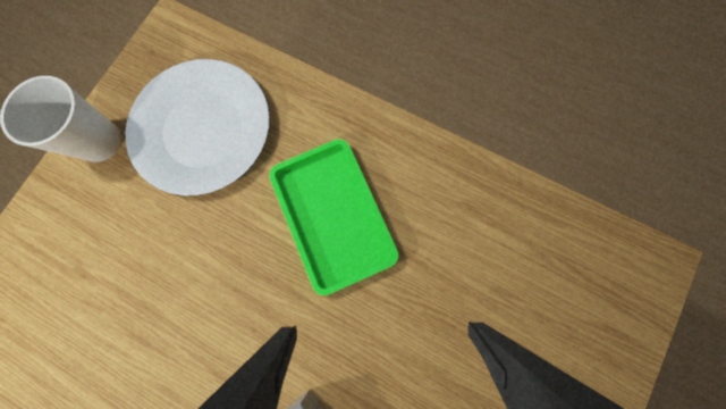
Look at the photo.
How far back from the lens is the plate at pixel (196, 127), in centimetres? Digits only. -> 47.8
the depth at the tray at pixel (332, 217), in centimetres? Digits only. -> 44.5
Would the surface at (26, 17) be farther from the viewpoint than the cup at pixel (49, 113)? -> Yes
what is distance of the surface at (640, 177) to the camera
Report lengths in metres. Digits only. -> 1.162
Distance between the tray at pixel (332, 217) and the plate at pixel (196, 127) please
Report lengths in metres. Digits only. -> 0.221
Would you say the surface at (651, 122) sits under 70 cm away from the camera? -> No
